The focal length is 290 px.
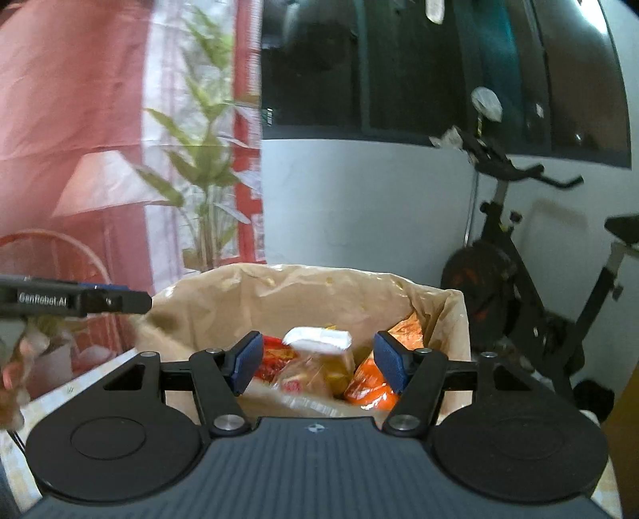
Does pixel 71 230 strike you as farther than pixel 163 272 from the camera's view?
No

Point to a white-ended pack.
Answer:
(319, 339)

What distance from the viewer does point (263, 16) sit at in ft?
3.499

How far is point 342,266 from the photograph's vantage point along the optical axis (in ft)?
4.387

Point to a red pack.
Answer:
[274, 359]

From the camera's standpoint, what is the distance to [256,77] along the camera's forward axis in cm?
76.3

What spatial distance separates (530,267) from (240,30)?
4.956 ft

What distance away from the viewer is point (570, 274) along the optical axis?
916 millimetres

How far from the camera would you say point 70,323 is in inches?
17.89

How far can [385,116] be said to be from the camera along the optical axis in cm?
135.4

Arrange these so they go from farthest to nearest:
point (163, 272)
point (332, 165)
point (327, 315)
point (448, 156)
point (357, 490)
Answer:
point (448, 156), point (332, 165), point (163, 272), point (327, 315), point (357, 490)

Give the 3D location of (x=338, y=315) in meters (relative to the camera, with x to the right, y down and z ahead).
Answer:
(0.028, 0.063, 0.364)

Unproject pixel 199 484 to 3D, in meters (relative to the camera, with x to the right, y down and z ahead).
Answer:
(-0.020, 0.037, 0.037)

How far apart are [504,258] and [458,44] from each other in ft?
4.554

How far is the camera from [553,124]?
984 millimetres

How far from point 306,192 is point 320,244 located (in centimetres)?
23.1

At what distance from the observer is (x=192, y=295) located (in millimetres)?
328

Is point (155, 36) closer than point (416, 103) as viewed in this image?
Yes

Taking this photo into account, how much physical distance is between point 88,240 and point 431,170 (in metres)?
1.430
